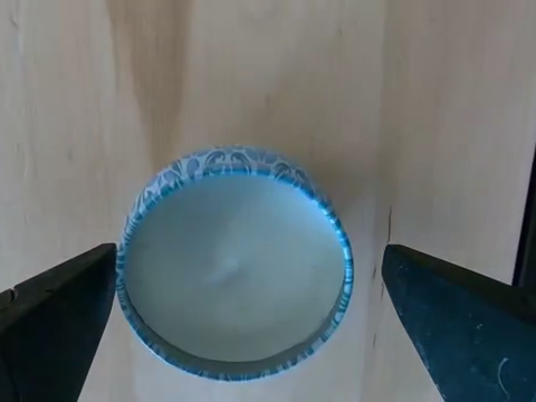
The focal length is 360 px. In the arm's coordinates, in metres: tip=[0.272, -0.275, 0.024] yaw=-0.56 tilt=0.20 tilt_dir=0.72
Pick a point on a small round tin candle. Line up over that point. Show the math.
Small round tin candle: at (233, 259)
Where the gripper would land: (251, 267)
Gap right in the image ≈ -0.006 m
Gap up in the image ≈ 0.007 m
Image right, in the arm's axes = (cos(yaw), sin(yaw)) = (cos(-0.56), sin(-0.56)) = (0.847, -0.531)
Image up, in the arm's axes = (-sin(yaw), cos(yaw)) = (0.531, 0.847)
Move = gap right * image right + gap up * image up = -0.006 * (0.847, -0.531) + 0.007 * (0.531, 0.847) = (-0.001, 0.009) m
Goal = tip + move = (0.272, -0.275) + (-0.001, 0.009) = (0.271, -0.266) m
Length of the move = sqrt((-0.001)^2 + 0.009^2) = 0.009 m
Lined up before the move (within 0.02 m)? 0.009 < 0.02, so yes
